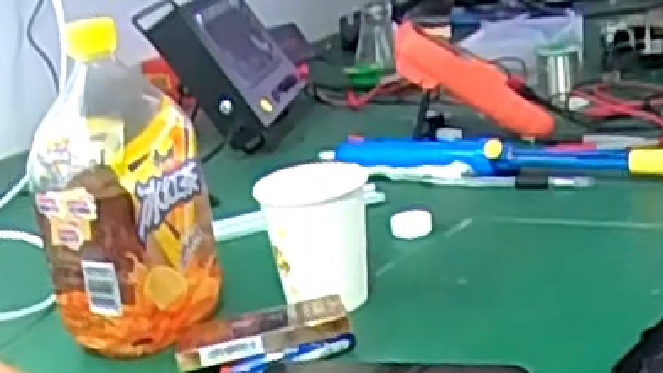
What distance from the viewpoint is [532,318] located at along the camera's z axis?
0.609m

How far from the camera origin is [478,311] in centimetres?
63.0

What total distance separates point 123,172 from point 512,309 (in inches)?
9.66

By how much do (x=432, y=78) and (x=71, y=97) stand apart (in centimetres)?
44.3

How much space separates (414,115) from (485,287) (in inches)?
20.04

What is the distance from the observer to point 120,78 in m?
0.648

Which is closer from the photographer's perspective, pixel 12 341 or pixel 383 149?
pixel 12 341

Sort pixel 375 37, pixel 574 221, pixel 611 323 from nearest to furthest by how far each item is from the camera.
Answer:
pixel 611 323 → pixel 574 221 → pixel 375 37

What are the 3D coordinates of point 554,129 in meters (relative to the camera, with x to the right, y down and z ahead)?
(0.220, -0.057, 1.012)

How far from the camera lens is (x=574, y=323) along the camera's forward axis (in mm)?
605

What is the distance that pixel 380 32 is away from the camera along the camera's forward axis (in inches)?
58.78

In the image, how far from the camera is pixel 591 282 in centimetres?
66.2

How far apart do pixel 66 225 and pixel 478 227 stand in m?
0.309

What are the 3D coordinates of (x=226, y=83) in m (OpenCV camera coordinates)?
(-0.108, -0.106, 1.062)

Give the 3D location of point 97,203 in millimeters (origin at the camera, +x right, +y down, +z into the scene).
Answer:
(-138, 10, 608)

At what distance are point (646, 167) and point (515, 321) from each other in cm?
27.0

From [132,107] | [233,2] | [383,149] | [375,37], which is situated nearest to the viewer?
[132,107]

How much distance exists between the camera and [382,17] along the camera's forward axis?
1.498 m

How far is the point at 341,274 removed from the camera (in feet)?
2.179

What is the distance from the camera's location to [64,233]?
0.626 meters

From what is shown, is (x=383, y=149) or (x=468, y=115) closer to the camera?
(x=383, y=149)

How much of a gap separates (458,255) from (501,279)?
5.1 centimetres
